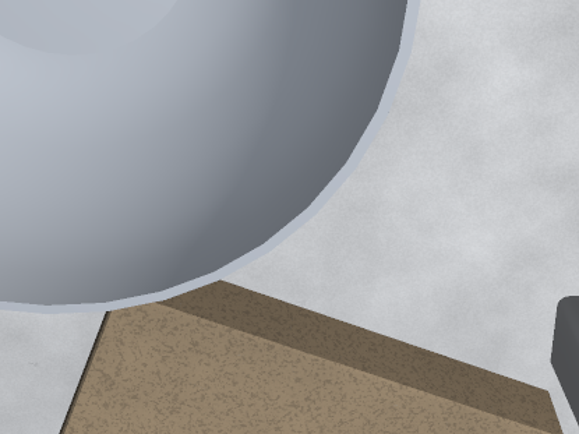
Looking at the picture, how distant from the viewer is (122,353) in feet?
0.985

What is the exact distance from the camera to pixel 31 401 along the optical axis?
34.5 cm

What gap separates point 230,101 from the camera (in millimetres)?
263

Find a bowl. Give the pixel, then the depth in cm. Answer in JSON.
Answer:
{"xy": [87, 27], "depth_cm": 26.4}

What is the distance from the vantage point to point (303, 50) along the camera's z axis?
0.248 meters

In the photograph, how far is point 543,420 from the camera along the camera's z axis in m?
0.321

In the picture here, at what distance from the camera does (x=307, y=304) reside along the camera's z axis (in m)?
0.320

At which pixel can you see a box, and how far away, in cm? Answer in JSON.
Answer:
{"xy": [282, 429], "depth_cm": 31.6}

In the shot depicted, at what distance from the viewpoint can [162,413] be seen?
313 millimetres

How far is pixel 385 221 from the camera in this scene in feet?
0.991
